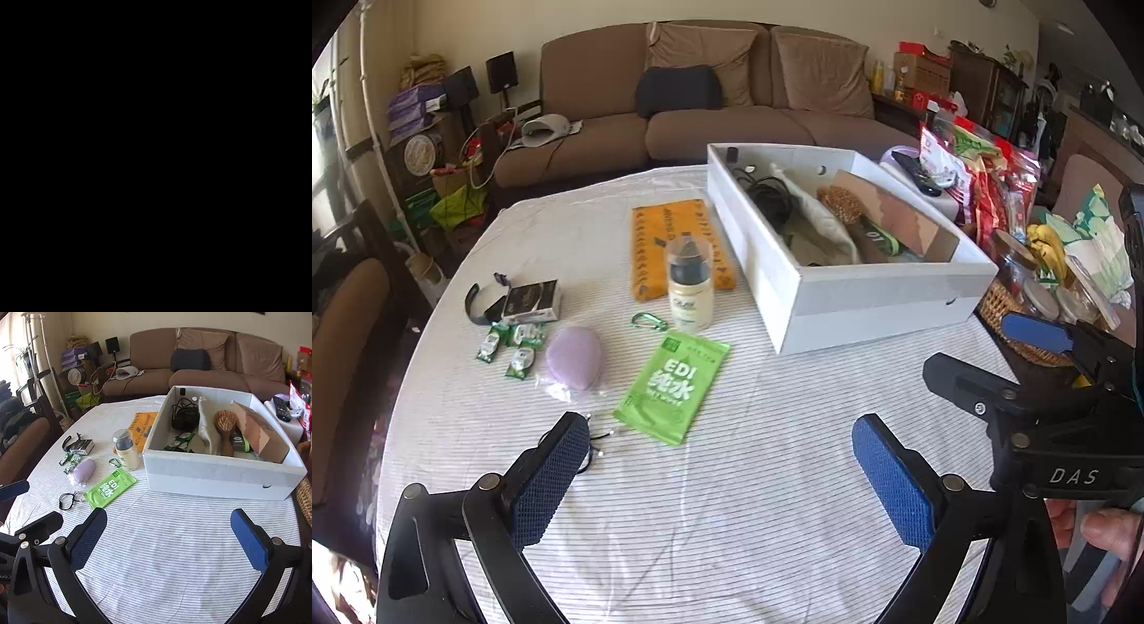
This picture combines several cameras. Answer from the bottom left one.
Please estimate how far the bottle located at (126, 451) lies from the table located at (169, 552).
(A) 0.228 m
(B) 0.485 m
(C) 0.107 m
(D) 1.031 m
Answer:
A
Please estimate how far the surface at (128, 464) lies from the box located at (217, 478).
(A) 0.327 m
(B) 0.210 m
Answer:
B
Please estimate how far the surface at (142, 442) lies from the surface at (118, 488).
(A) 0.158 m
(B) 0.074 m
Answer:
A
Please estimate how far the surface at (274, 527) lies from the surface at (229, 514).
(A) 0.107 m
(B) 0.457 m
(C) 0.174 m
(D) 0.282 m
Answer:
A
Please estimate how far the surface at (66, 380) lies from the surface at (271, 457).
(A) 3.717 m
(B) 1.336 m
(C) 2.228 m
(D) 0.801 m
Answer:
C
